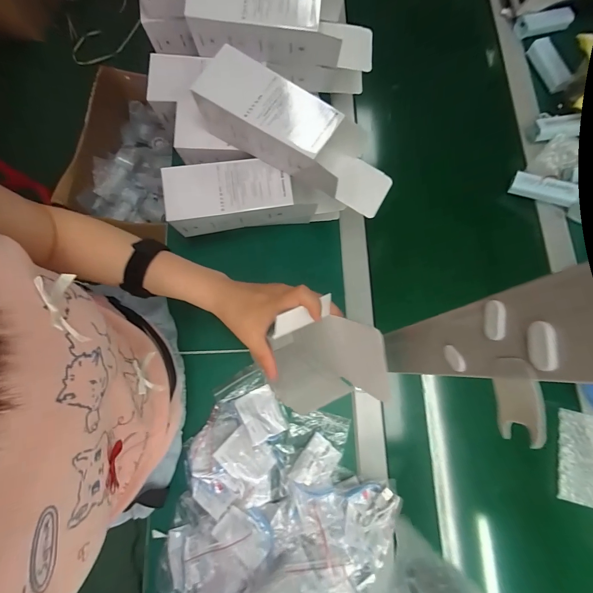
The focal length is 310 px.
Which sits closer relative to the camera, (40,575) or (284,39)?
(40,575)

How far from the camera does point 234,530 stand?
0.399 metres

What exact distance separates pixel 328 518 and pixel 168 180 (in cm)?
48.6

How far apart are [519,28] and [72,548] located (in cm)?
100.9

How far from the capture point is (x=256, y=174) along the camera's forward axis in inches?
15.83

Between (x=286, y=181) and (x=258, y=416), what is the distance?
325mm

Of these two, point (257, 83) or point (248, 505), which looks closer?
point (257, 83)

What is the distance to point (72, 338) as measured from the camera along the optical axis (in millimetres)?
193

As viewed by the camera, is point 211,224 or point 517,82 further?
point 517,82

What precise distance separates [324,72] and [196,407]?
0.542m

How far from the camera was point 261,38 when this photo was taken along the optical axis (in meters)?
0.401

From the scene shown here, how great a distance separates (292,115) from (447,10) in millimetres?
1123

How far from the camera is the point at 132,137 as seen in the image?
4.033ft

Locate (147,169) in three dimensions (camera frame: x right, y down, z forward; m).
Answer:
(-0.553, -0.473, 1.155)

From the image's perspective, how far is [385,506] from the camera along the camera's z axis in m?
0.429

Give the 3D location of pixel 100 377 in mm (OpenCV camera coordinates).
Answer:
(-131, 54, 208)

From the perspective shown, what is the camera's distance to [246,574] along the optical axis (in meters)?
0.393

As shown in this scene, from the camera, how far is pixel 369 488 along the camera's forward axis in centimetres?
43.4

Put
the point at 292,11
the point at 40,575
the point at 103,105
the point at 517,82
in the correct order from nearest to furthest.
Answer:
the point at 40,575 → the point at 292,11 → the point at 517,82 → the point at 103,105

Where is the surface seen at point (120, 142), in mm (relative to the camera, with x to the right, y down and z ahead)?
(-748, -654, 1321)

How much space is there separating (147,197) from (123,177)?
0.103 metres

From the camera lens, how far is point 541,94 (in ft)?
2.064

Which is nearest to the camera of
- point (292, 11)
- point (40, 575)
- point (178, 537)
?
point (40, 575)
